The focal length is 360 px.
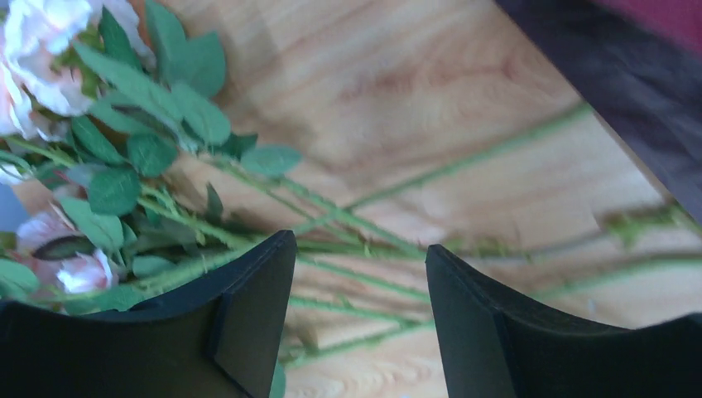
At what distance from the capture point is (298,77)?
20.8cm

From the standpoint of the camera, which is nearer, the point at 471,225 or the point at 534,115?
the point at 534,115

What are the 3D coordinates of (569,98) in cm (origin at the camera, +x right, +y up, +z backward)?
(10.2, 5.0, -16.9)

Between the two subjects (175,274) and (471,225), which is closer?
(471,225)

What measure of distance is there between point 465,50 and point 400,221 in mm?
100

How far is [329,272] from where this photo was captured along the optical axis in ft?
0.812

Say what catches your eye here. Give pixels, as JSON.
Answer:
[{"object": "blooms", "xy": [37, 58]}]

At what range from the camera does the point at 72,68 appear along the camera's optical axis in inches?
7.85

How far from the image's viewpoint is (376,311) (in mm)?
246

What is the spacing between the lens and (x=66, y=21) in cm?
19.5

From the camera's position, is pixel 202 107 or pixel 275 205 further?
pixel 275 205

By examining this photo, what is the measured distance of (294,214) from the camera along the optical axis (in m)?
0.240

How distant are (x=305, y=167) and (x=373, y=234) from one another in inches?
2.38

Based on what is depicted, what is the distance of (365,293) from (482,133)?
0.128 metres

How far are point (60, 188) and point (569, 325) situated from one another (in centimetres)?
32.1

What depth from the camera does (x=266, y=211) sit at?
247mm

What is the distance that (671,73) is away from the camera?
15.3 cm

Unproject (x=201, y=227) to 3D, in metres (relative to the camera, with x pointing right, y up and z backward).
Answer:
(-0.111, -0.018, -0.253)
